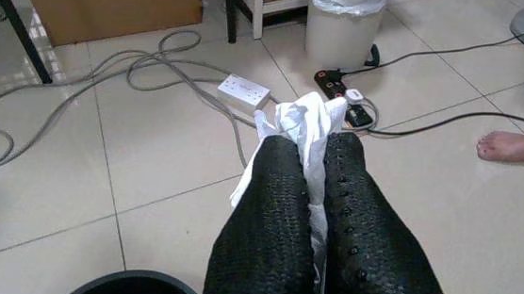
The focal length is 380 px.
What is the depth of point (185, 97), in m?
1.12
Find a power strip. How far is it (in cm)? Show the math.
Pixel: (244, 94)
Endpoints: (222, 83), (264, 104)
Span in pixels = √((264 − 222)² + (104 − 83)²) = 47 px
Actual span ≈ 14.1 cm
Distance from the camera = focal length × actual span / span in pixels = 380 × 14.1 / 47 = 114.0 cm
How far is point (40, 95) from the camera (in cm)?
109.7
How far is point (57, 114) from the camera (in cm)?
105.5
